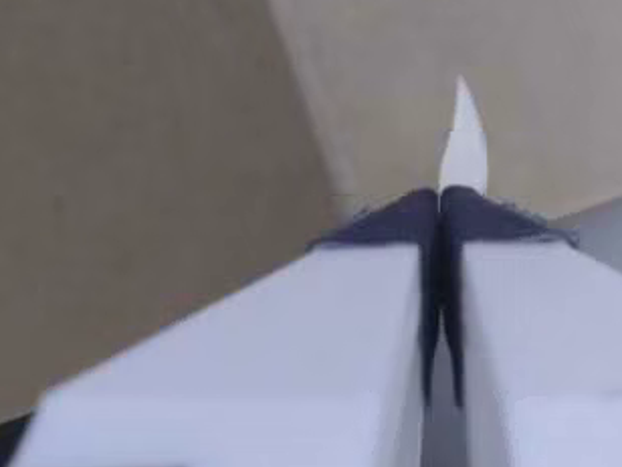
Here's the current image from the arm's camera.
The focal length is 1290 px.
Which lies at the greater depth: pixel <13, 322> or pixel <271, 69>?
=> That would be pixel <13, 322>.
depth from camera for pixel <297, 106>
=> 17.0 cm, roughly.
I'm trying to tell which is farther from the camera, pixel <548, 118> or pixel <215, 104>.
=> Pixel <548, 118> is further.
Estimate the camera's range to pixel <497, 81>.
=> Pixel <497, 81> sits about 20.4 cm away.
